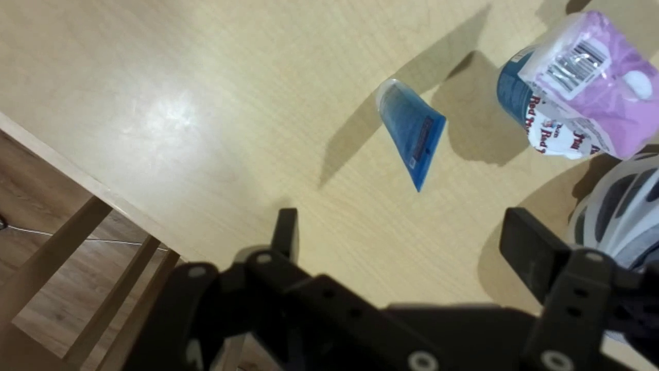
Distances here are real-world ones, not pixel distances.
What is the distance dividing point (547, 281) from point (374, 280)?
1.211ft

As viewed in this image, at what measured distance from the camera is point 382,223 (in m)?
0.446

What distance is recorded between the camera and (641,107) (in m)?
0.266

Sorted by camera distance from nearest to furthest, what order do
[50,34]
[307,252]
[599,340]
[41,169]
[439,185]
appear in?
[599,340] < [50,34] < [439,185] < [307,252] < [41,169]

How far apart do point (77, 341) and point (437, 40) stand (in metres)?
0.597

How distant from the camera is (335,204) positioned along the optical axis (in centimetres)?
43.0

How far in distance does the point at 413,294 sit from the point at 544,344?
1.473ft

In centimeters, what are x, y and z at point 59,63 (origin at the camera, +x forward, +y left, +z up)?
(34.2, 24.6, 11.1)

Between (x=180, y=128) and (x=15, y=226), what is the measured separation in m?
1.417

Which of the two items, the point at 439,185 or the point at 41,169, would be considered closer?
the point at 439,185

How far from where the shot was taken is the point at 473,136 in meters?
0.400

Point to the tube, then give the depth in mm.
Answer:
(414, 134), 266 mm

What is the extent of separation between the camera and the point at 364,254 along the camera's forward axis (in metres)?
0.466

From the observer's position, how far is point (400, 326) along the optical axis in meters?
0.078

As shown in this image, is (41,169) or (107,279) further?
(107,279)

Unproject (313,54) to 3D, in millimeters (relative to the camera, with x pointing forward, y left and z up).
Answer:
(351, 17, 122)

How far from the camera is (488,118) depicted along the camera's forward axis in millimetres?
391

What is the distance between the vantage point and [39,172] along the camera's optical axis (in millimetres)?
1252
